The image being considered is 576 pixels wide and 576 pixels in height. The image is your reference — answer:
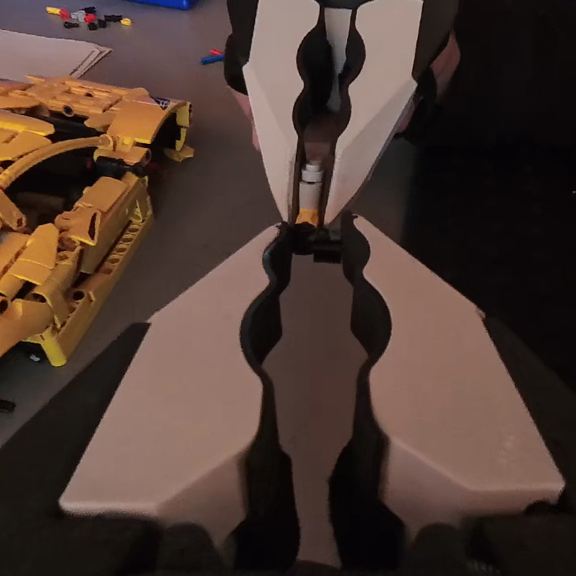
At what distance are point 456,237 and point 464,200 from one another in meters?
0.036

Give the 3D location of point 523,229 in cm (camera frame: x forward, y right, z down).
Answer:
(26.3, 13.3, -3.3)

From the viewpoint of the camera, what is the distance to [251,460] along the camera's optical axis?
71mm

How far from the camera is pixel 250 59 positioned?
180 millimetres

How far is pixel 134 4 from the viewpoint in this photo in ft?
1.674

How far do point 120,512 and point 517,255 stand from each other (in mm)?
237

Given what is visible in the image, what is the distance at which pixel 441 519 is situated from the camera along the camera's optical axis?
0.217ft

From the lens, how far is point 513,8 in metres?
0.291

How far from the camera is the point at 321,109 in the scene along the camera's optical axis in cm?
23.1

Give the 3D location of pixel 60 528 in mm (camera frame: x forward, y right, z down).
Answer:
(65, -27, 30)

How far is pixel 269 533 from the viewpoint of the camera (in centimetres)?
18.0

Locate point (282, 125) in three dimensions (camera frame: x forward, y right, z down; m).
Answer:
(0.167, 0.000, -0.056)

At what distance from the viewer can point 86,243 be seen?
22.1 centimetres

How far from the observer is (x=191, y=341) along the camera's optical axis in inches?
3.61
